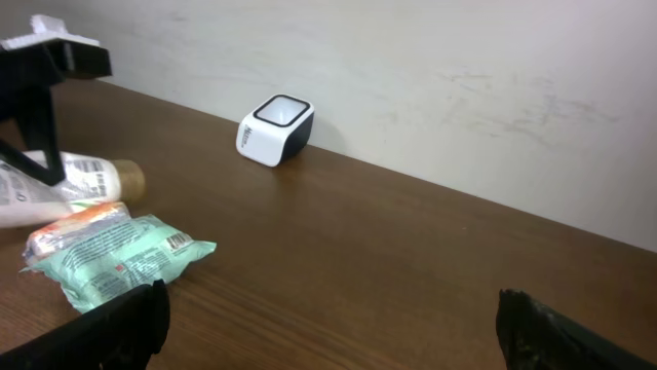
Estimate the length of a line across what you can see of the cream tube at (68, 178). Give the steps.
Real size ≈ 5.5 cm
Edges: (64, 152), (73, 212)
Apparent size = √((73 − 64)² + (212 − 152)²) = 61 px
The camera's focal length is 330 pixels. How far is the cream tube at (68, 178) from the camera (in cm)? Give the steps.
Depth = focal length × real size / apparent size = 330 × 5.5 / 61 = 29.8 cm
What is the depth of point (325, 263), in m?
0.37
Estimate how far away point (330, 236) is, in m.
0.41
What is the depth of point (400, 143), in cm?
60.8
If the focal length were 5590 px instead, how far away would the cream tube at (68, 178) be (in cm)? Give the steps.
Depth = focal length × real size / apparent size = 5590 × 5.5 / 61 = 504.0 cm
